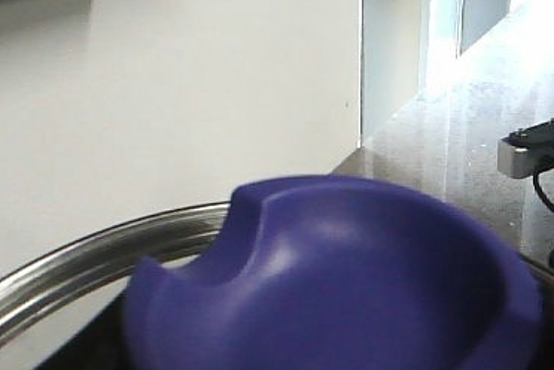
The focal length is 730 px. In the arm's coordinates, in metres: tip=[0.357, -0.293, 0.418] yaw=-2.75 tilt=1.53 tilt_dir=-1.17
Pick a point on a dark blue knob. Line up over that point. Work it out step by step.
Dark blue knob: at (332, 333)
Spot straight below the gripper: (339, 335)
Error right in the picture: about -0.001 m
Error up in the picture: about -0.009 m
Picture right, in the arm's axes = (cos(yaw), sin(yaw)) = (cos(-2.75), sin(-2.75)) = (-0.924, -0.382)
Picture up, in the arm's axes = (-sin(yaw), cos(yaw)) = (0.382, -0.924)
Move = error right * picture right + error up * picture up = -0.001 * (-0.924, -0.382) + (-0.009) * (0.382, -0.924) = (-0.003, 0.009) m
Goal = tip + move = (0.357, -0.293) + (-0.003, 0.009) = (0.354, -0.284) m
Length of the move = sqrt((-0.003)^2 + 0.009^2) = 0.009 m
Lined up to begin with (within 0.02 m)? 0.009 < 0.02, so yes
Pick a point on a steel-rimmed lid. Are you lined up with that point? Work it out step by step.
Steel-rimmed lid: at (5, 305)
Spot straight below the gripper: (339, 335)
Error right in the picture: about -0.076 m
Error up in the picture: about 0.046 m
Picture right, in the arm's axes = (cos(yaw), sin(yaw)) = (cos(-2.75), sin(-2.75)) = (-0.924, -0.382)
Picture up, in the arm's axes = (-sin(yaw), cos(yaw)) = (0.382, -0.924)
Move = error right * picture right + error up * picture up = -0.076 * (-0.924, -0.382) + 0.046 * (0.382, -0.924) = (0.088, -0.013) m
Goal = tip + move = (0.357, -0.293) + (0.088, -0.013) = (0.445, -0.306) m
Length of the move = sqrt(0.088^2 + (-0.013)^2) = 0.089 m
Lined up (within 0.02 m)? 0.089 >= 0.02, so no
